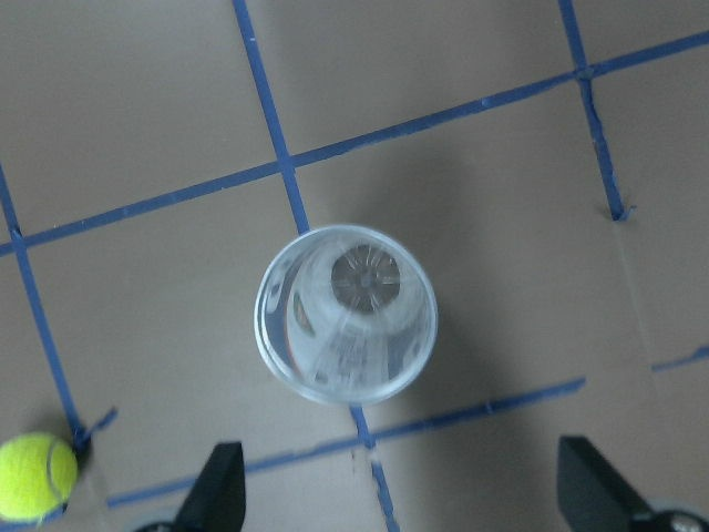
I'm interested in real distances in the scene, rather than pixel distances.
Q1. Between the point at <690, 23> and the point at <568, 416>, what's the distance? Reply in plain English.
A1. The 3D distance between the point at <690, 23> and the point at <568, 416> comes to 32.2 cm.

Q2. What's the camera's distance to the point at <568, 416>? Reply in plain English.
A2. The picture puts the point at <568, 416> at a depth of 41.7 cm.

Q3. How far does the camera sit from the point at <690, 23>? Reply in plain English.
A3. From the viewpoint of this photo, the point at <690, 23> is 39.3 cm away.

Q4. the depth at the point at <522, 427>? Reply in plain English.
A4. The camera depth at the point at <522, 427> is 41.9 cm.

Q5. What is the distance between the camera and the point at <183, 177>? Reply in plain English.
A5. Measured from the camera, the point at <183, 177> is 42.3 cm away.

